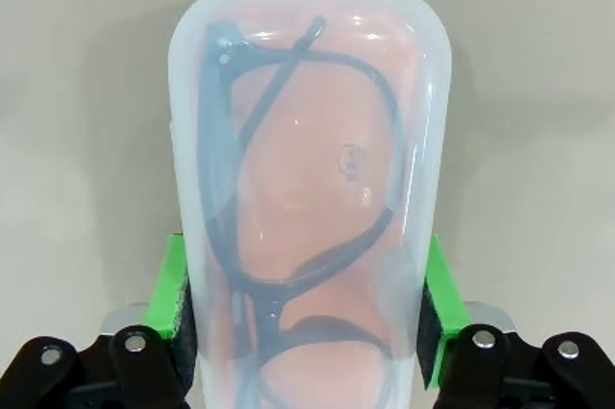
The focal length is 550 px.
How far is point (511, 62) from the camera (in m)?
0.172
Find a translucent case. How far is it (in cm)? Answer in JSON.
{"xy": [308, 84], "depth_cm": 11.1}
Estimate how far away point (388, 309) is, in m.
0.123
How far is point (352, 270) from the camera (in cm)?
11.9
